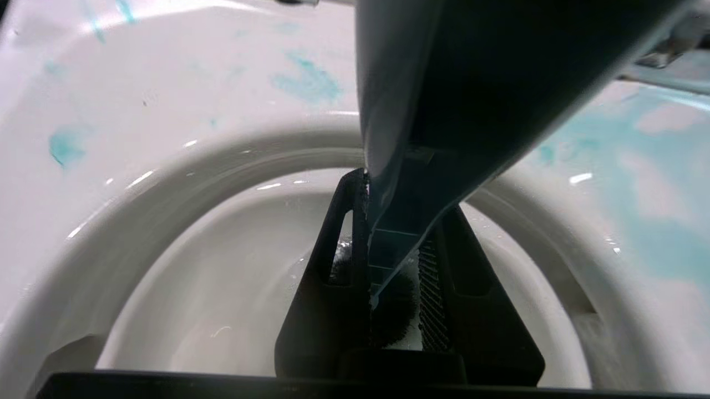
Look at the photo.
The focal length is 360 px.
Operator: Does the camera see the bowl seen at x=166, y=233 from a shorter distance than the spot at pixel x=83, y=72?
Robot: No
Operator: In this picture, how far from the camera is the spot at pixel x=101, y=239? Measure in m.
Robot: ~0.159 m
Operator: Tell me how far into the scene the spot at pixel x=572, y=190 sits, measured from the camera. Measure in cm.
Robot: ~14.1 cm
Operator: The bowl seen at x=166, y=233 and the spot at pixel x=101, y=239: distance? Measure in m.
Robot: ~0.032 m
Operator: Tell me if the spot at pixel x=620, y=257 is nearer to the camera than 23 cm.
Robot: Yes
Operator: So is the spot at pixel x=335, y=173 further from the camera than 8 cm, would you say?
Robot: Yes
